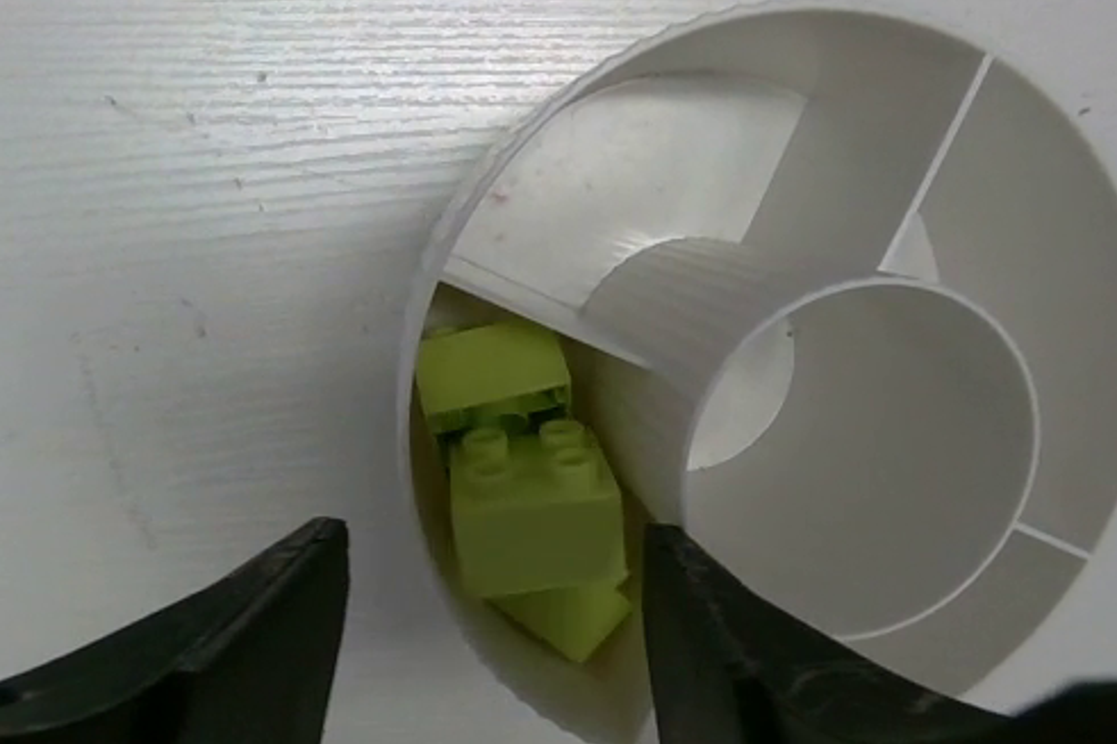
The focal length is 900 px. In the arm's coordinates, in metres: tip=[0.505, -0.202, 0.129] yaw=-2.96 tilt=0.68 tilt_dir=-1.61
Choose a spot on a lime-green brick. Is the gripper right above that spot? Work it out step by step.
Lime-green brick: at (533, 499)
Where the gripper would land: (481, 510)
Gap right in the picture ≈ 0.010 m
Gap up in the picture ≈ 0.002 m
Picture right, in the arm's axes = (cos(yaw), sin(yaw)) = (cos(-2.96), sin(-2.96)) = (-0.984, -0.181)
Picture up, in the arm's axes = (-sin(yaw), cos(yaw)) = (0.181, -0.984)
Move = gap right × picture right + gap up × picture up = 0.010 × (-0.984, -0.181) + 0.002 × (0.181, -0.984) = (-0.009, -0.004) m
New position = tip + move = (0.505, -0.202) + (-0.009, -0.004) = (0.496, -0.206) m
Distance to move = √((-0.009)² + (-0.004)²) = 0.010 m
Lined up (within 0.02 m)? 0.010 < 0.02, so yes
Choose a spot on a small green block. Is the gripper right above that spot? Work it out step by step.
Small green block: at (574, 622)
Where the gripper would land: (481, 510)
Gap right in the picture ≈ 0.019 m
Gap up in the picture ≈ -0.027 m
Picture right, in the arm's axes = (cos(yaw), sin(yaw)) = (cos(-2.96), sin(-2.96)) = (-0.984, -0.181)
Picture up, in the arm's axes = (-sin(yaw), cos(yaw)) = (0.181, -0.984)
Move = gap right × picture right + gap up × picture up = 0.019 × (-0.984, -0.181) + (-0.027) × (0.181, -0.984) = (-0.024, 0.023) m
New position = tip + move = (0.505, -0.202) + (-0.024, 0.023) = (0.481, -0.179) m
Distance to move = √((-0.024)² + 0.023²) = 0.033 m
Lined up (within 0.02 m)? 0.033 ≥ 0.02, so no
